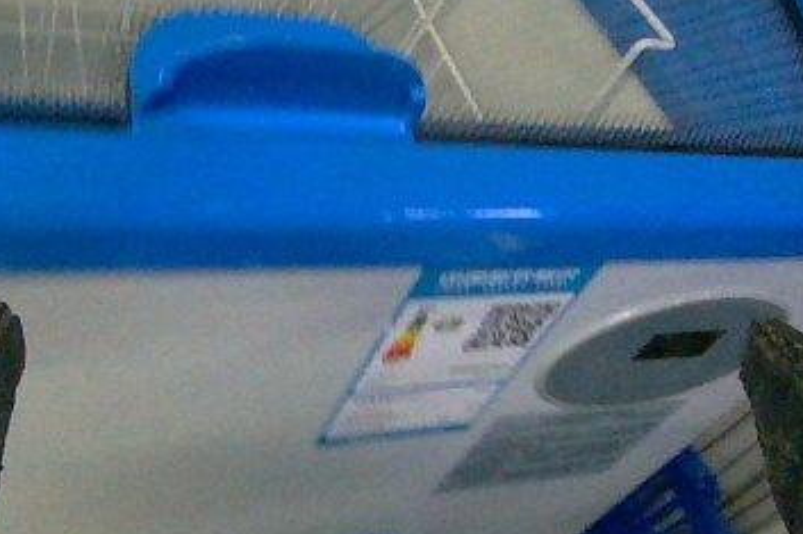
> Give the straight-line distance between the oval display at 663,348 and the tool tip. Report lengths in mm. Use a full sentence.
The gap between the jaw tips and the oval display at 663,348 is about 265 mm.
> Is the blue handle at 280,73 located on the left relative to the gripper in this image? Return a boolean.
True
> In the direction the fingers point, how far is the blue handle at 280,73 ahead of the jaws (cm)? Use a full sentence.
The axial distance from the jaws to the blue handle at 280,73 is 13.5 cm.
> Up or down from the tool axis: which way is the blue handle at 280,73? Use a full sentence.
In the gripper frame, pointing straight at the blue handle at 280,73 requires the gripper to move down.
